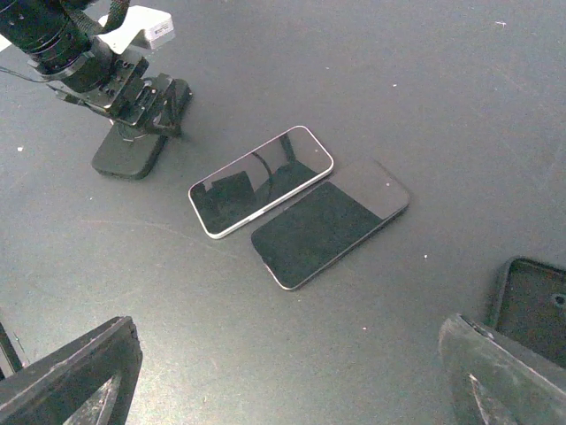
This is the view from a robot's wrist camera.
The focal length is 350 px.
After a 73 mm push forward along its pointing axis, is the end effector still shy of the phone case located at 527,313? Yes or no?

Yes

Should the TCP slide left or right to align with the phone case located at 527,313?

Right

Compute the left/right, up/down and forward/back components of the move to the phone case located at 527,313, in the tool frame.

Right by 188 mm, down by 115 mm and forward by 137 mm

